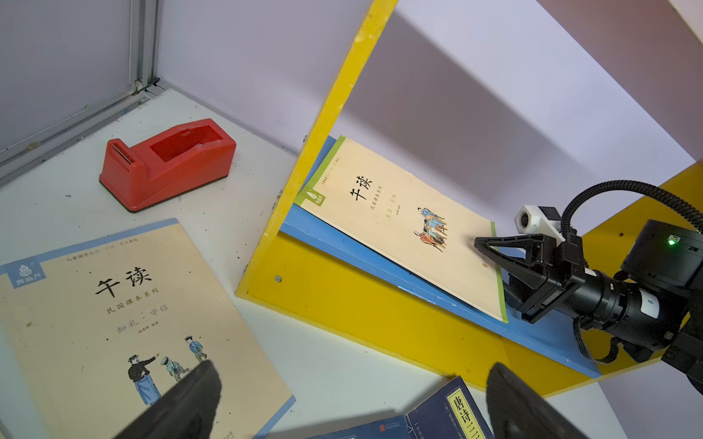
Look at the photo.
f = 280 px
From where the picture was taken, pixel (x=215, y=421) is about 263 mm away.
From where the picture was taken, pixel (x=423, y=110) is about 551 mm away.
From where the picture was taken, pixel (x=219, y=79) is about 536 mm away.
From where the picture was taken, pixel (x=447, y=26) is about 464 mm away.
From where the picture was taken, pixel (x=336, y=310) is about 400 mm away.
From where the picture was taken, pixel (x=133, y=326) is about 275 mm away.
